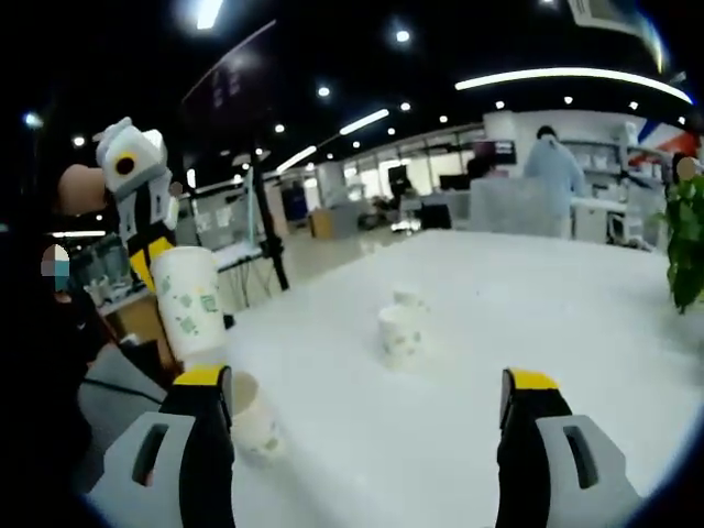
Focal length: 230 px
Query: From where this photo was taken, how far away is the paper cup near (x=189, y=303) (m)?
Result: 0.141
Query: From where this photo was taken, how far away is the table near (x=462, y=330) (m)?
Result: 0.374
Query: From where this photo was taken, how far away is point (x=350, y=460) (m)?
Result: 0.186
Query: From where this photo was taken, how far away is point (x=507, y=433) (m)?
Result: 0.058
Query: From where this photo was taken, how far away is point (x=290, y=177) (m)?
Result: 5.278
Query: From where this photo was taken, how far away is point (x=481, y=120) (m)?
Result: 4.074
